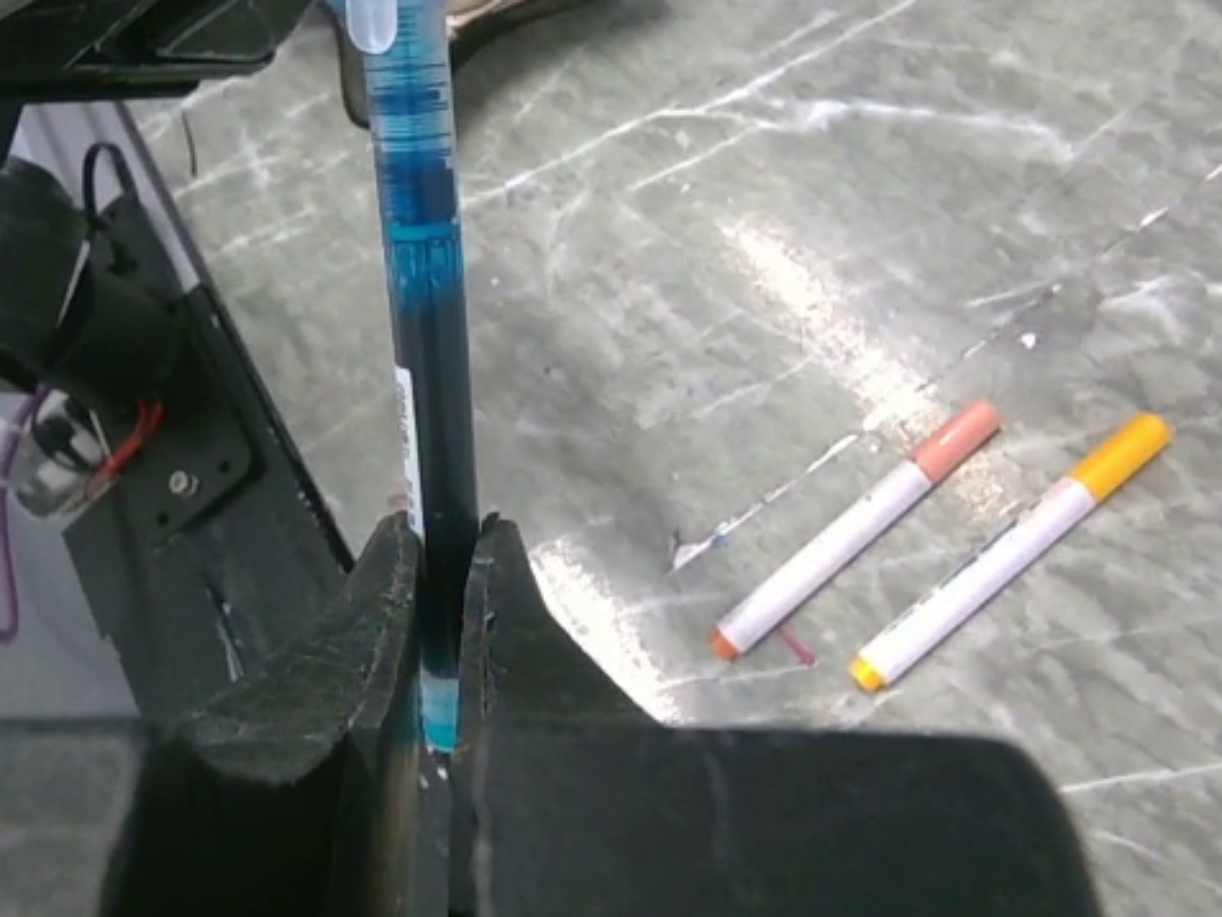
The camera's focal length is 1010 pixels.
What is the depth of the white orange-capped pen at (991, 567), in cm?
31.0
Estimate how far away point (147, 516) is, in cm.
47.8
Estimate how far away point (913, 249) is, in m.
0.365
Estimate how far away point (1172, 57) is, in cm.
34.6
